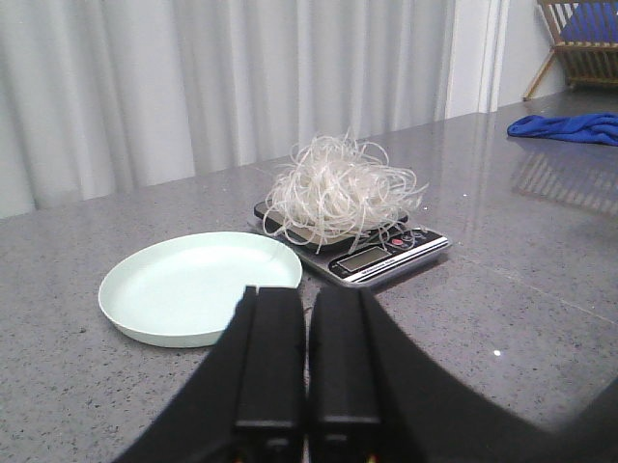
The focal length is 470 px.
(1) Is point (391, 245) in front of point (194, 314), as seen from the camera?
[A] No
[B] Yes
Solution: A
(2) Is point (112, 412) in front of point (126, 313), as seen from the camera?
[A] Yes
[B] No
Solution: A
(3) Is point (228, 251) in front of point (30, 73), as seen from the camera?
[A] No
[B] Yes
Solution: B
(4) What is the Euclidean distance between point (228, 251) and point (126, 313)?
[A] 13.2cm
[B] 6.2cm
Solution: A
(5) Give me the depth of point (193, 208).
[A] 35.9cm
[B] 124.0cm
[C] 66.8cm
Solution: C
